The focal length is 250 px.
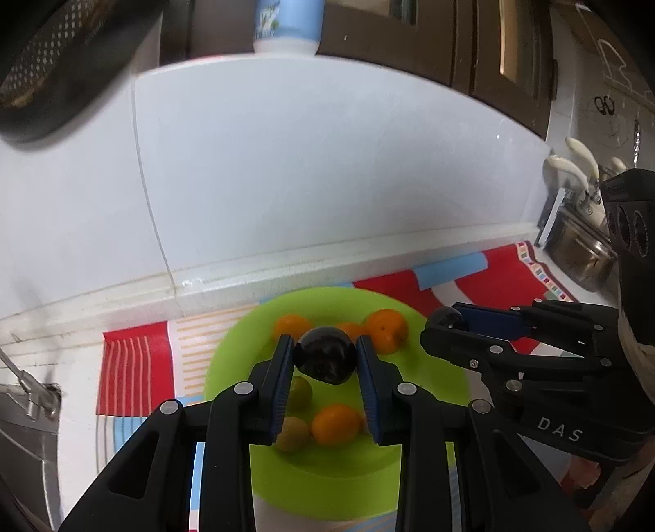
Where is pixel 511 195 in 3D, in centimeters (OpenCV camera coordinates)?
(32.8, -14.4, 33.3)

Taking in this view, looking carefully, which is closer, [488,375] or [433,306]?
[488,375]

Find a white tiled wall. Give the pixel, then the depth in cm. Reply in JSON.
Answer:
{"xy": [327, 172], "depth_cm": 21.2}

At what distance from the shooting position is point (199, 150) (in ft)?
0.520

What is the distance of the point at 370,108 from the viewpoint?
0.183 metres

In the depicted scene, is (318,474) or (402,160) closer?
(318,474)

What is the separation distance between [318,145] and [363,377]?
0.183 m

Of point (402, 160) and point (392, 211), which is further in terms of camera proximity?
point (392, 211)

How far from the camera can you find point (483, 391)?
190 mm

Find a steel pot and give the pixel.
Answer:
(581, 254)

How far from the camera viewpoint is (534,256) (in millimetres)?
394

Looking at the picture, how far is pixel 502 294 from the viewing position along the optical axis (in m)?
0.302

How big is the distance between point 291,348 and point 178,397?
14.8cm

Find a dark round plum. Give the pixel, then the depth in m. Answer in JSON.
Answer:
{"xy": [325, 359], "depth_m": 0.104}

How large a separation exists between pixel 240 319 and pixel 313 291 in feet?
0.262

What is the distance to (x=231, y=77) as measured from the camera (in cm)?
13.1

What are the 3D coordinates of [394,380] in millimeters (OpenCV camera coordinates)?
(25, 37, 82)

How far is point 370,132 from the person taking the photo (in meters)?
0.199

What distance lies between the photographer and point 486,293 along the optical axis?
0.301 m

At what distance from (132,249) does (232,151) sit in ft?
0.417

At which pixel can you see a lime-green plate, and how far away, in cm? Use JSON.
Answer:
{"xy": [442, 372], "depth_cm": 19.4}
